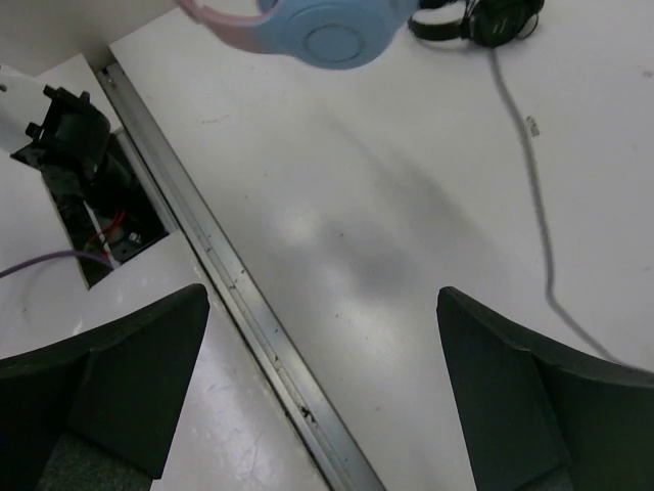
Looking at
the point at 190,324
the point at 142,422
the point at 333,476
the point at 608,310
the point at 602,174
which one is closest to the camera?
the point at 142,422

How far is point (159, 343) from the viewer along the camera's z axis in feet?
0.363

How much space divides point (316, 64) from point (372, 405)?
1.005ft

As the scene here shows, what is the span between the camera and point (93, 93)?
59.9 centimetres

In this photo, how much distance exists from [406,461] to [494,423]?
0.312 meters

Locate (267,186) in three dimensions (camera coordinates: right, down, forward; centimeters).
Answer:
(-8.6, -7.0, 50.3)

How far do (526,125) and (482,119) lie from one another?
2.08 inches

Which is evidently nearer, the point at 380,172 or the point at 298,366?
the point at 298,366

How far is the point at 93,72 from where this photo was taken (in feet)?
2.042

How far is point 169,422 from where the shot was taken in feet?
0.384

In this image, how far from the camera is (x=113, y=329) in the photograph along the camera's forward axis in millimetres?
98

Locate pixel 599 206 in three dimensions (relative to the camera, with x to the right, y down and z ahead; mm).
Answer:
(291, -40, 439)

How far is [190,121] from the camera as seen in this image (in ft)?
1.848

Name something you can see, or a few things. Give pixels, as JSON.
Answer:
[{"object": "cable", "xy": [531, 175]}]

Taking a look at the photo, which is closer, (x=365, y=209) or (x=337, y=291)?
(x=337, y=291)

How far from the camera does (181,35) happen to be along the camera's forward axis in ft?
2.093

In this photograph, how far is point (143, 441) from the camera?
10.1 cm

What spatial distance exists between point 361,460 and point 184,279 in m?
0.269
